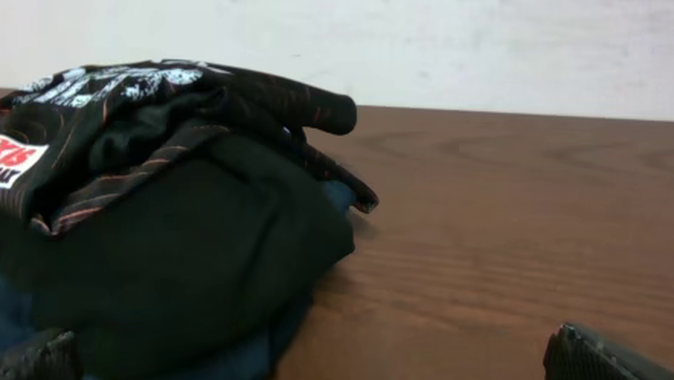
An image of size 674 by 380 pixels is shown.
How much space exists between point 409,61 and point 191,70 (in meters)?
0.39

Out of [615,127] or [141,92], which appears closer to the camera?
[141,92]

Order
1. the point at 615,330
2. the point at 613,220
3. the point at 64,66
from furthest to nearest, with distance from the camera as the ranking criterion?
the point at 64,66 > the point at 613,220 > the point at 615,330

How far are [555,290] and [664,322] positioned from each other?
0.07 meters

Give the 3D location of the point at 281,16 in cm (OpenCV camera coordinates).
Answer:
(-6.6, -20.5, 57.6)

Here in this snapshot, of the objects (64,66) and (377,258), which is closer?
(377,258)

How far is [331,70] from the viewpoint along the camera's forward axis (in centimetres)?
60.7

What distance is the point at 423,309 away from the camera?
337mm

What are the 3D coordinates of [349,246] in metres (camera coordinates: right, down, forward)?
(0.007, 0.031, 0.274)

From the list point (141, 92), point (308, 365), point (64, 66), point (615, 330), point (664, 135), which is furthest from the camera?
point (64, 66)

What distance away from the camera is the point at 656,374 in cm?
7.6

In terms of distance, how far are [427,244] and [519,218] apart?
0.298ft

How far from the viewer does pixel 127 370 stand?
21.8cm

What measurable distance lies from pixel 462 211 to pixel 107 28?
48.5cm

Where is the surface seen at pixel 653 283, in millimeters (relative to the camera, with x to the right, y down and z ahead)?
(226, 66, 363)

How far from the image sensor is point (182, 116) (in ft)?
0.81

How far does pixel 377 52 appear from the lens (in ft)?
1.93

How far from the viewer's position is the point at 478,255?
1.260 ft

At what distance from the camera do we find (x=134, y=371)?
22.1 cm

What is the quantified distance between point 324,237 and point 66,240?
0.12m

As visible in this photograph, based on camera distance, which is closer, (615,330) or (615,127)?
(615,330)

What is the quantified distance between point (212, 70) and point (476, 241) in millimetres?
248

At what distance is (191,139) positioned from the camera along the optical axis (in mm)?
242
